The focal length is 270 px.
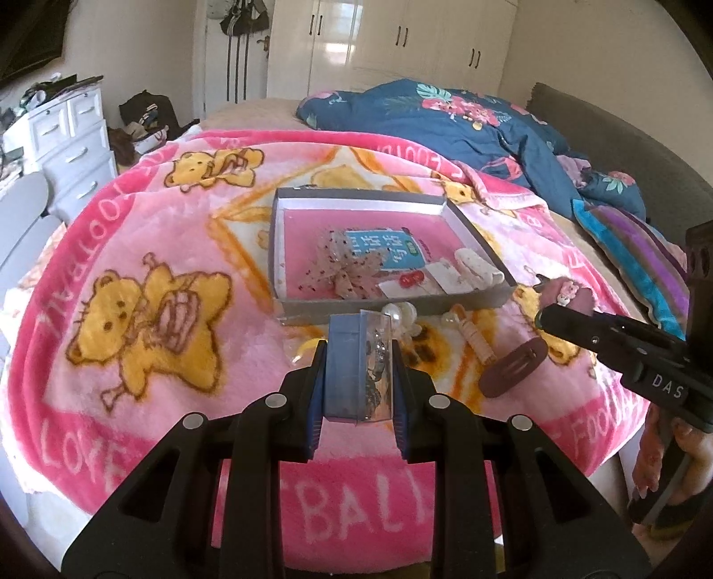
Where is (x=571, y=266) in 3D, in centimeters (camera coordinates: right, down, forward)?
(45.1, -3.6, 44.5)

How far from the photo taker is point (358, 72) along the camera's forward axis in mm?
2021

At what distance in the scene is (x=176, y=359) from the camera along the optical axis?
20.5 centimetres

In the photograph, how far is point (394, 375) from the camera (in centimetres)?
9.8

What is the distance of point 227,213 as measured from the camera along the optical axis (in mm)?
387

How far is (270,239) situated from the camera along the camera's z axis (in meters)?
0.305

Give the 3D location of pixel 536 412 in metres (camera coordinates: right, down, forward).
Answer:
(0.193, 0.137, 0.224)

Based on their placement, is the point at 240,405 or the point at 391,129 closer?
the point at 240,405

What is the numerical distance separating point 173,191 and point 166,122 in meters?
1.842

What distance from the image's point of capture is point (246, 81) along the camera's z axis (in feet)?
7.641

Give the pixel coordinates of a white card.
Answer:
(410, 279)

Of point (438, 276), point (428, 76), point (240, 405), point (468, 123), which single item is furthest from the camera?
point (428, 76)

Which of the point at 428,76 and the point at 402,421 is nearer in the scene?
the point at 402,421

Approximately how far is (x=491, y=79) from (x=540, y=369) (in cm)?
316.6

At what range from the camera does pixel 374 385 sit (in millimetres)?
96

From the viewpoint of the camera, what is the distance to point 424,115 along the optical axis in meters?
0.604

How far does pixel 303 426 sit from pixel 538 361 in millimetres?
295

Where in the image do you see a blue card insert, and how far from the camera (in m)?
(357, 370), 0.097 m

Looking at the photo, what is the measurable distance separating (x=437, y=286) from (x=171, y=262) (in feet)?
1.131
